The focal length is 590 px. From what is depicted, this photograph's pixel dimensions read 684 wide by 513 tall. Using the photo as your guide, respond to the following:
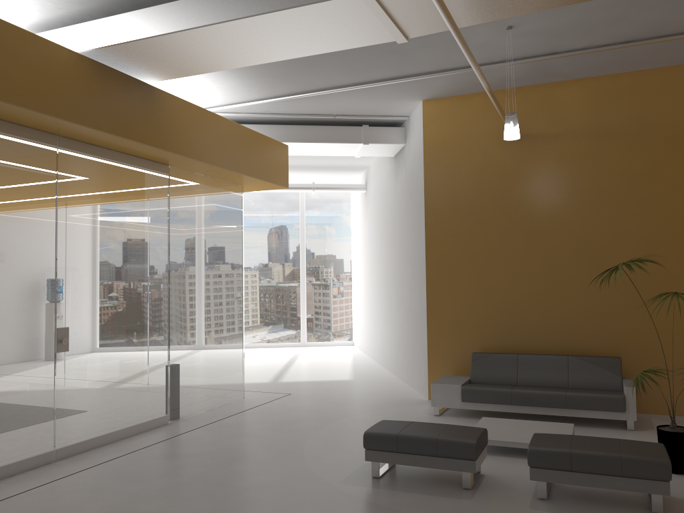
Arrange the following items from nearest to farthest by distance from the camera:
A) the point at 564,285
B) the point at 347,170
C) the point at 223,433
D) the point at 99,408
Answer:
the point at 99,408 < the point at 223,433 < the point at 564,285 < the point at 347,170

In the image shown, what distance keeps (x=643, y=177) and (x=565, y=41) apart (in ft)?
7.16

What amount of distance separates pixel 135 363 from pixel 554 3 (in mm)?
5766

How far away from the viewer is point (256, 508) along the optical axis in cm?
458

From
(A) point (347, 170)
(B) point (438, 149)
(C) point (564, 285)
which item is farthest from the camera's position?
(A) point (347, 170)

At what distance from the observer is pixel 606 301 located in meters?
7.88

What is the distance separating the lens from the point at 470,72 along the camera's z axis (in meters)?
7.83

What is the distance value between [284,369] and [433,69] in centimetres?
700

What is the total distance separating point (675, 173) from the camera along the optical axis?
761cm

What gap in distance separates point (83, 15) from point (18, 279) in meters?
2.75

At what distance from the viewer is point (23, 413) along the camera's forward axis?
560 centimetres

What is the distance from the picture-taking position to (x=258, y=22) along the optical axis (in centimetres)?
519

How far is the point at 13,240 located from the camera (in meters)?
5.57

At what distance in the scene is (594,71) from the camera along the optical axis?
25.8ft

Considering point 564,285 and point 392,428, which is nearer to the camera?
point 392,428

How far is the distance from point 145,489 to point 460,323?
504cm

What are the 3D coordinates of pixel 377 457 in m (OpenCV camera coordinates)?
(0.31, 1.77, 5.23)

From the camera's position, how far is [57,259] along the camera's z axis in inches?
237

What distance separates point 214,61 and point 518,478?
496 cm

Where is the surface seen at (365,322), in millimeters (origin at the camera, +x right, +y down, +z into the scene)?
(585, 1624, 14617)

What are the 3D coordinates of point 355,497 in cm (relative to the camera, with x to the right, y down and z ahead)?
(11, 195, 479)

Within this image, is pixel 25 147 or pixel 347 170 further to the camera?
pixel 347 170

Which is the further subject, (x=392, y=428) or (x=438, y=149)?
(x=438, y=149)
